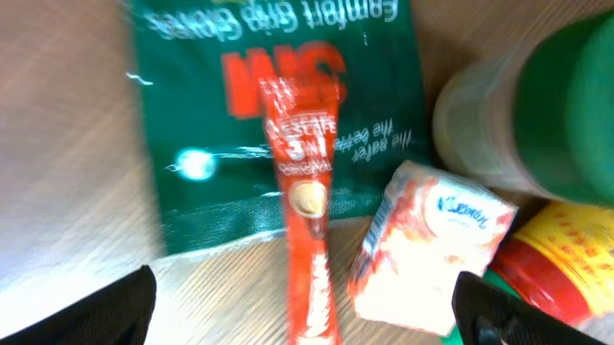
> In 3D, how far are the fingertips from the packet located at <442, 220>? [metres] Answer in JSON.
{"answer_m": 0.084}
